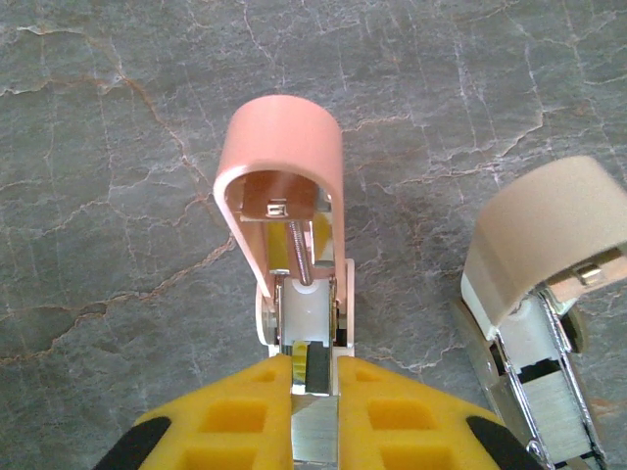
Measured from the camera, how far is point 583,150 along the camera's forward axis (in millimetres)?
119

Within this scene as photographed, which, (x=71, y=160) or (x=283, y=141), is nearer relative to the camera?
(x=283, y=141)

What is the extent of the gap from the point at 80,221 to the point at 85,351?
46 mm

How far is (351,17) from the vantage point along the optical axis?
0.123m

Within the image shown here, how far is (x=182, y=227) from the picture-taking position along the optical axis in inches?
5.17

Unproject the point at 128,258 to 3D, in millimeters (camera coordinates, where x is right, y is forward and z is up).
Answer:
(-66, 133, -9)

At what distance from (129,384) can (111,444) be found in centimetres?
2.4

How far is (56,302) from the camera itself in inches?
5.37

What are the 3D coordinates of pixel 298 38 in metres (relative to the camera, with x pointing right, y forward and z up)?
(-0.006, 0.125, 0.063)

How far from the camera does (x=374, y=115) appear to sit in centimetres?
12.4

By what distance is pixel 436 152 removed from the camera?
123 mm

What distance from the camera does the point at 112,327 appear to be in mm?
135

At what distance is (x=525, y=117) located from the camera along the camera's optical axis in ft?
0.395

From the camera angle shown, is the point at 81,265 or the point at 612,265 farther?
the point at 81,265

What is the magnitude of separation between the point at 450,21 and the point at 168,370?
15.0cm

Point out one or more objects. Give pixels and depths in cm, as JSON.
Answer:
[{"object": "pink-lidded stapler", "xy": [285, 196], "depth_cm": 6.7}, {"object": "cream-lidded stapler", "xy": [549, 246], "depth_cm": 5.6}]

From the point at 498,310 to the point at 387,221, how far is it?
5.3 centimetres

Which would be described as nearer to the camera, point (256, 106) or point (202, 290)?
point (256, 106)
